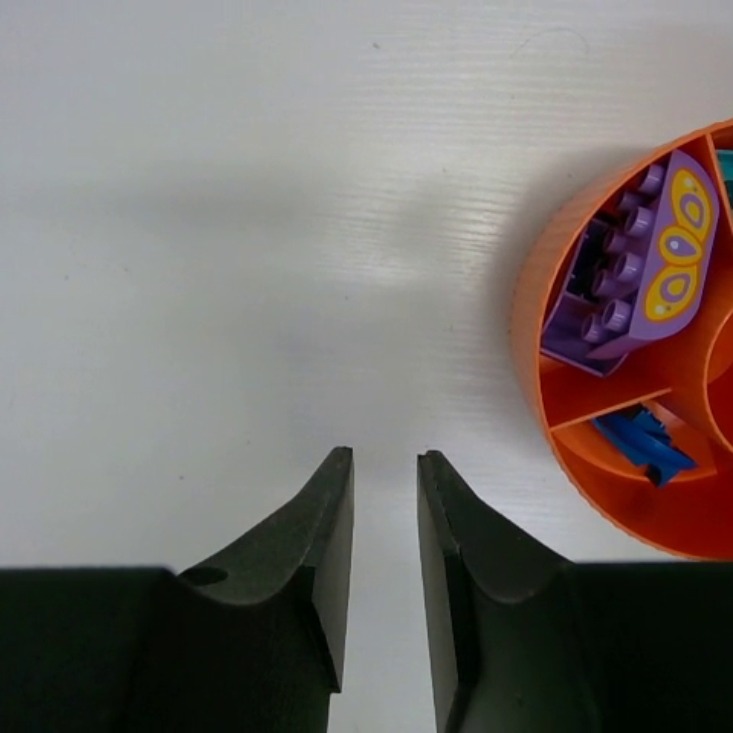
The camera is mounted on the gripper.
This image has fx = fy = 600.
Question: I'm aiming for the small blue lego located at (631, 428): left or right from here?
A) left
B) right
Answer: B)

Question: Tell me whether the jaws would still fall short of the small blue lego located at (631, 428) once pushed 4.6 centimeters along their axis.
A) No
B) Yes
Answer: B)

